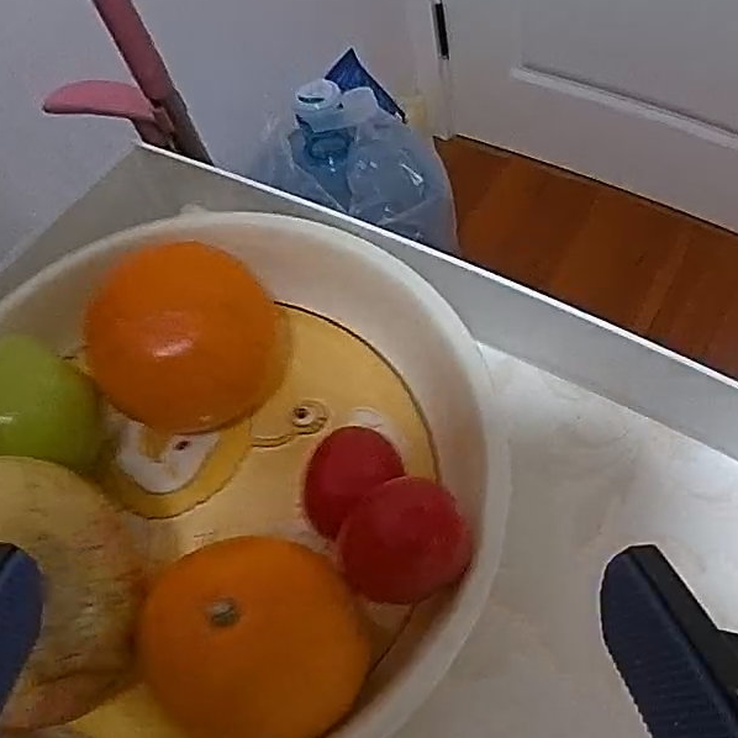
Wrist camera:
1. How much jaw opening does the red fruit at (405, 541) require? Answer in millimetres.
Approximately 33 mm.
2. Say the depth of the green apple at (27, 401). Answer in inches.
About 8 in from the camera.
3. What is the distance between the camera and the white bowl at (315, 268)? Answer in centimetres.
That's 26 cm.
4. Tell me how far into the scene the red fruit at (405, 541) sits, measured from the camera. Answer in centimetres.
Looks like 18 cm.
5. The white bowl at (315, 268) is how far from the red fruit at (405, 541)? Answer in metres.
My estimate is 0.11 m.
